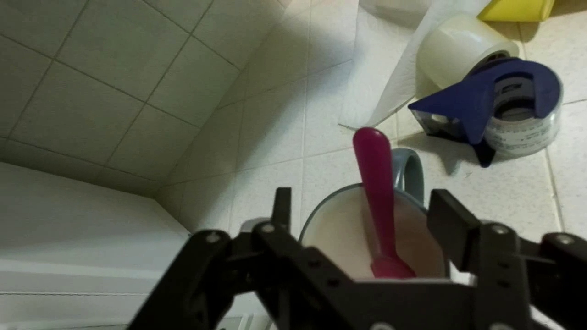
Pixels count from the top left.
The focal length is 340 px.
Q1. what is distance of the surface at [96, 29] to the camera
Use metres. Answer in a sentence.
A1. Its depth is about 0.372 m.

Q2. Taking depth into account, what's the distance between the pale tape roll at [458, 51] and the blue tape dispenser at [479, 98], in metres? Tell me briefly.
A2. roughly 0.048 m

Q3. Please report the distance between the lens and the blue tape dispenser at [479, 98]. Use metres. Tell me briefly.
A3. Somewhere near 0.231 m.

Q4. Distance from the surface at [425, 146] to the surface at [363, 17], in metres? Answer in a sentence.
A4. It's about 0.174 m.

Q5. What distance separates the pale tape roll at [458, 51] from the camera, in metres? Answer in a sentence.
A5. The depth is 0.256 m.

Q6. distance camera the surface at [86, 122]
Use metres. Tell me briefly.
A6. 0.422 m.

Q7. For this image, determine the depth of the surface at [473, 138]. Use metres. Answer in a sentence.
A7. The depth is 0.227 m.

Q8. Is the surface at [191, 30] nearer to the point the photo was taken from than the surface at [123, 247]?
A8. No.

